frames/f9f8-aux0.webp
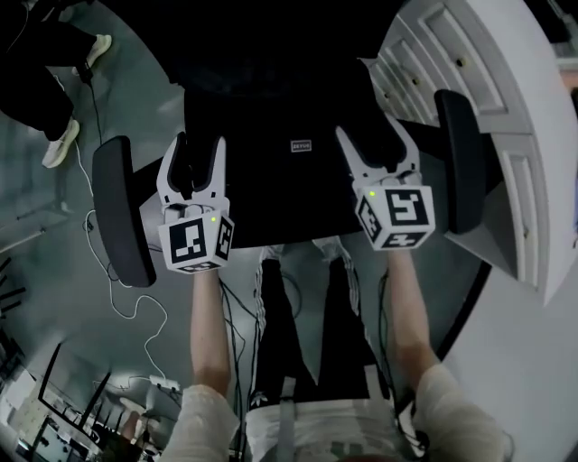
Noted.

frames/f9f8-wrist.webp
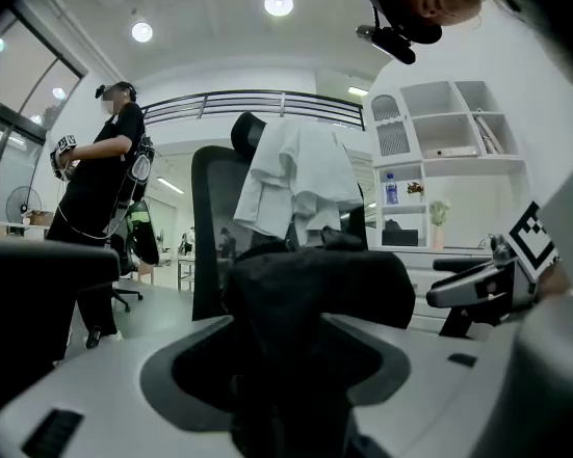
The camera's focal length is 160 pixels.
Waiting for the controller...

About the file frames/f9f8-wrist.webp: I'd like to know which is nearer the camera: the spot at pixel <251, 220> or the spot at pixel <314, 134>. spot at pixel <251, 220>
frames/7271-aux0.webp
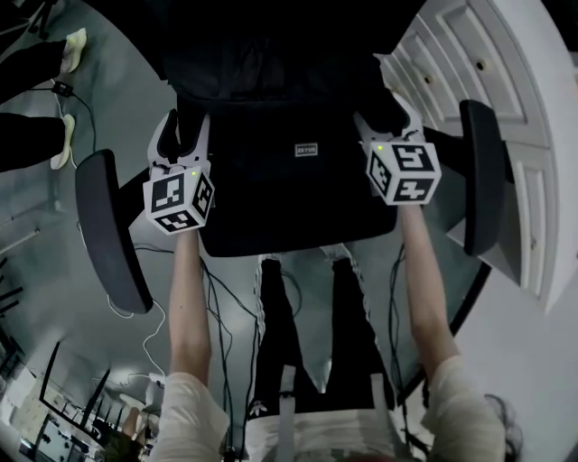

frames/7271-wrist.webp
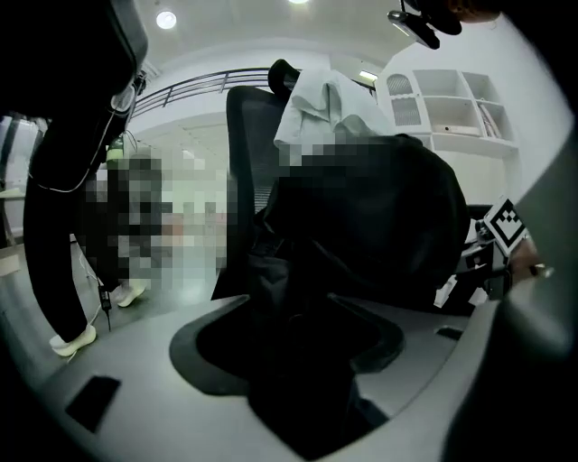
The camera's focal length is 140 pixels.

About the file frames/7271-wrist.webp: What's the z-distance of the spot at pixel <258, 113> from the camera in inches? 9.7
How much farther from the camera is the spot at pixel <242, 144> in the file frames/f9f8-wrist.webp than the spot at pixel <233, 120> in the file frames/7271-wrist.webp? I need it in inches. 6.4
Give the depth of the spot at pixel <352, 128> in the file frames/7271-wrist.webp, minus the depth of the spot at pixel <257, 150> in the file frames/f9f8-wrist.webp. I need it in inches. -5.0
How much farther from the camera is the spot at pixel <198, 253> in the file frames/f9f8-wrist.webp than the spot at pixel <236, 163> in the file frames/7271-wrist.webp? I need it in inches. 2.3
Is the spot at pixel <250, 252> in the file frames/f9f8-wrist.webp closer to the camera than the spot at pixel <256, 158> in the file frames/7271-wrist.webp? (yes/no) no
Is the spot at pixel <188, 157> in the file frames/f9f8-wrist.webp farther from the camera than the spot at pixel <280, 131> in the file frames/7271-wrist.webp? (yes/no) yes
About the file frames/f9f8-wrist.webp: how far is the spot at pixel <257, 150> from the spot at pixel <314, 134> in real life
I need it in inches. 6.3
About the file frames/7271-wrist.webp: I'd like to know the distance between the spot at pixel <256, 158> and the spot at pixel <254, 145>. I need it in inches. 1.2
